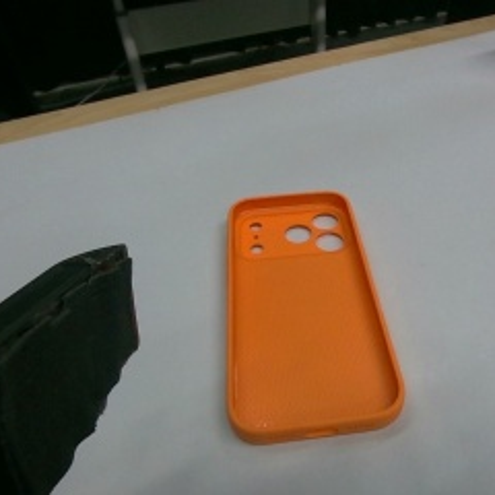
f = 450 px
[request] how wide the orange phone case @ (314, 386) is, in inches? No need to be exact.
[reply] Roughly 3 in
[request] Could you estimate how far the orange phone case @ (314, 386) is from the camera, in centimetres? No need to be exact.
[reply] Roughly 20 cm
